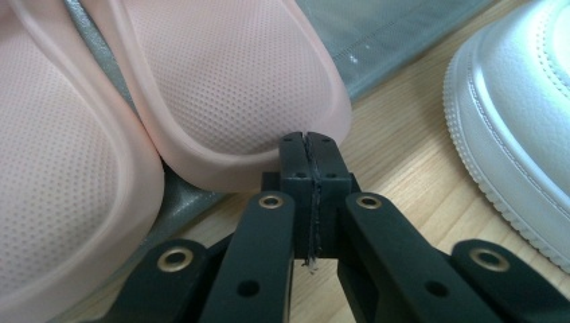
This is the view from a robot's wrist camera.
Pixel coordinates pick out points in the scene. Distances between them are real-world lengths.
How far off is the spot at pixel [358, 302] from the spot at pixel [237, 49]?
~11.2 centimeters.
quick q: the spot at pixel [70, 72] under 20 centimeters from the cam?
Yes.
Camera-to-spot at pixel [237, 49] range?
~13.2 centimeters.
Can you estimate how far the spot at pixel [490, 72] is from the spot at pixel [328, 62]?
~6.8 centimeters.
